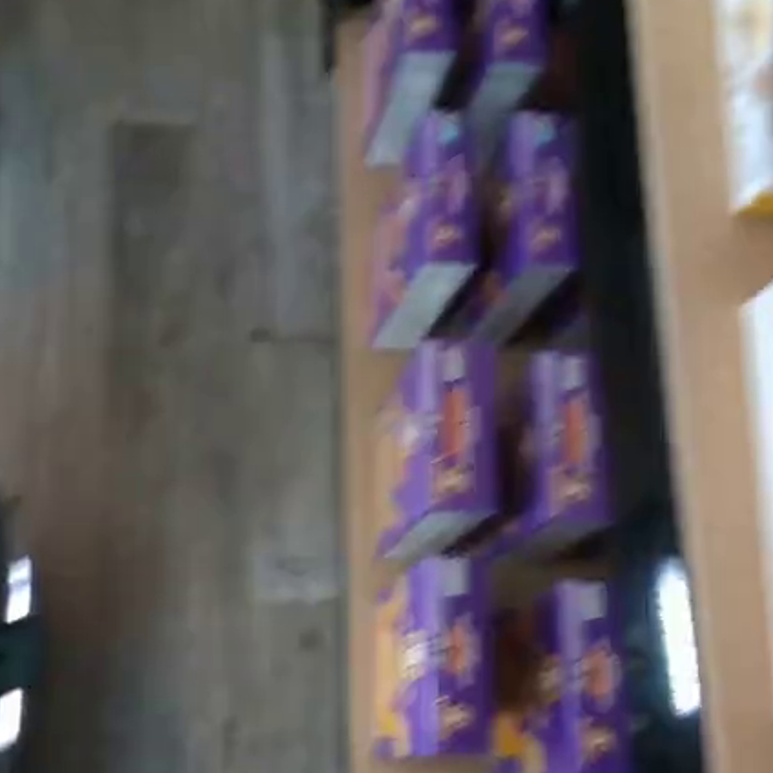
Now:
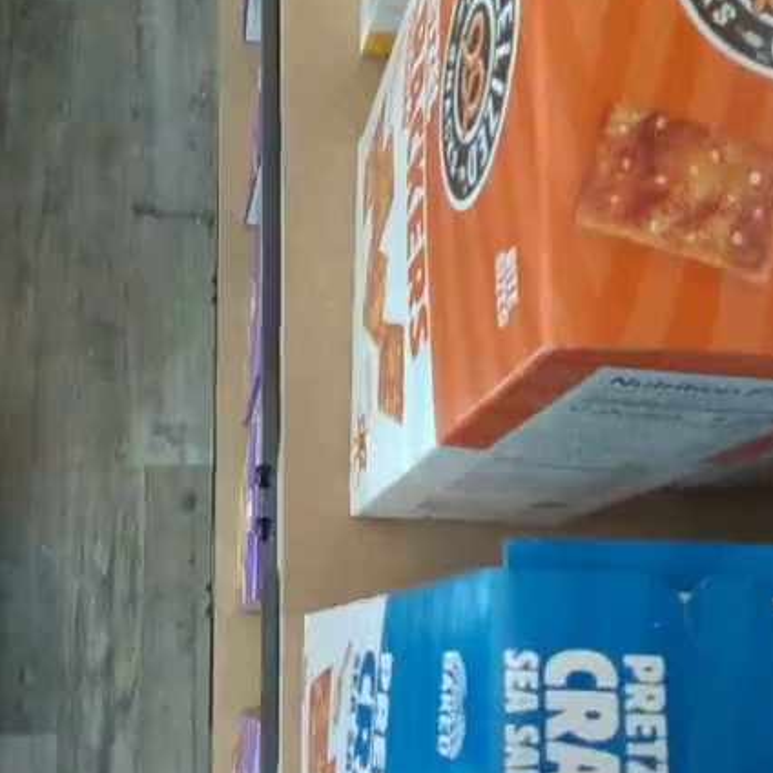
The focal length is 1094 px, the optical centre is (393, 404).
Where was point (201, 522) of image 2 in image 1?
[325, 663]
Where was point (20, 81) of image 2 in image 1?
[139, 211]
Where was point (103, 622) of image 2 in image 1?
[227, 772]
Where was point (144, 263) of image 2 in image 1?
[263, 392]
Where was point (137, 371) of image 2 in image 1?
[258, 503]
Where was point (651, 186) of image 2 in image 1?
out of view
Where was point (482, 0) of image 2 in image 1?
out of view
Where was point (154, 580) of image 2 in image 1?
[279, 726]
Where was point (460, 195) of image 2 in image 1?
out of view
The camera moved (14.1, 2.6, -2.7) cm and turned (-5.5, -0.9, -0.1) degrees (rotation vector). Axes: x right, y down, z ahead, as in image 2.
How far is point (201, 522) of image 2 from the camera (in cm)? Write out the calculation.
Same point in image 1: (325, 663)
Lens distortion: small
Without the rotation = (325, 663) rotated by (5.5, 0.9, 0.1) degrees = (343, 554)
Parallax in x = 343 - 201 = 142 px
Pixels from centre = 343 - 393 = -50 px
Depth = (focal length * move right - pixels from centre * move ahead) / parallax = (1094 * 14.1 - (-50) * (-2.7)) / 142 = (15425.4 - 135) / 142 = 15290.4 / 142 = 107.7 cm
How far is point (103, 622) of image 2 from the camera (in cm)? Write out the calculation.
Same point in image 1: (227, 772)
Lens distortion: small
Without the rotation = (227, 772) rotated by (5.5, 0.9, 0.1) degrees = (248, 657)
Parallax in x = 248 - 103 = 145 px
Pixels from centre = 248 - 393 = -145 px
Depth = (focal length * move right - pixels from centre * move ahead) / parallax = (1094 * 14.1 - (-145) * (-2.7)) / 145 = (15425.4 - 391.5) / 145 = 15033.9 / 145 = 103.7 cm
